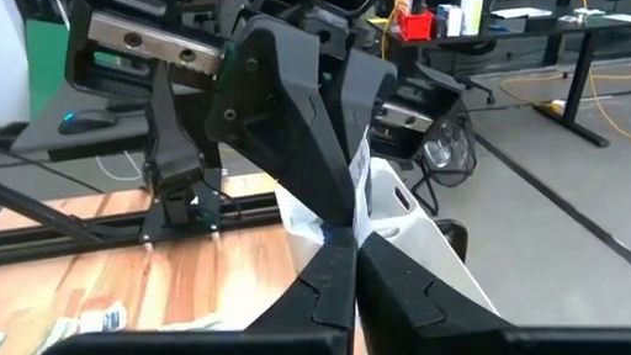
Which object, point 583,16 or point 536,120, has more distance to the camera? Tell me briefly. I think point 536,120.
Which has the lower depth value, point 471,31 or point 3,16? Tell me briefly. Looks like point 471,31.
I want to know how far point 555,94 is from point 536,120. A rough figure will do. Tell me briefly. ~0.6 meters
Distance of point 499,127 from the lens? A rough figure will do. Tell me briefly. Maybe 3.0 meters.
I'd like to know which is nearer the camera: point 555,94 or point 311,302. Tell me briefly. That would be point 311,302.
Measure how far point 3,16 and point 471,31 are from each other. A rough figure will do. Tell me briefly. It's about 3.4 meters.
